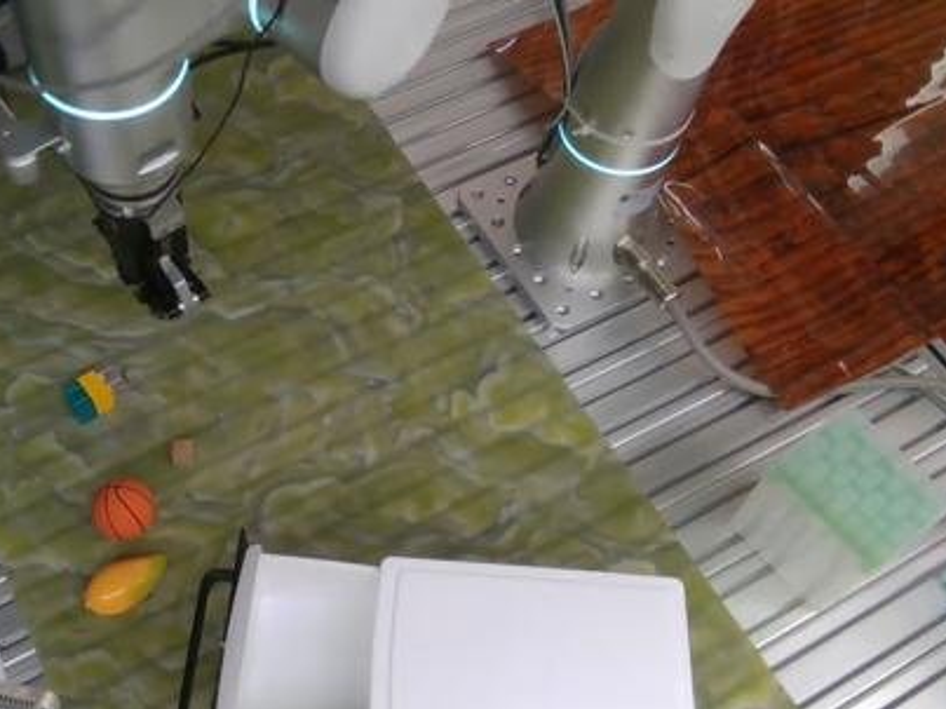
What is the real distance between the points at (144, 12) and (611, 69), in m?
0.519
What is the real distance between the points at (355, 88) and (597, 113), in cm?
45.6
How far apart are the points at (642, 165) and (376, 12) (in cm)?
53.7
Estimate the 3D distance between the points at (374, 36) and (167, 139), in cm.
17.6
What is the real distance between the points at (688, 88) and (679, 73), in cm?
3.1
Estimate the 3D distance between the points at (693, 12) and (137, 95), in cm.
48.4
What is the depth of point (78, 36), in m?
0.616
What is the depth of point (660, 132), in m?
1.033
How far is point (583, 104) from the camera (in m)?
1.041
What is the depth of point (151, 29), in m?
0.632
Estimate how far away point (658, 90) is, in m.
0.980
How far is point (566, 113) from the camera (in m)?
1.080
